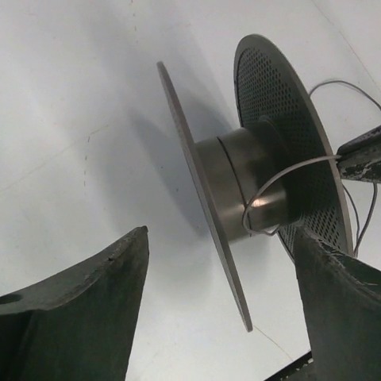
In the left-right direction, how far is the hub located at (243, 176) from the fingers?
I'd say 1.3 cm right.
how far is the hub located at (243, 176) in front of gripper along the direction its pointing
About 6.4 cm.
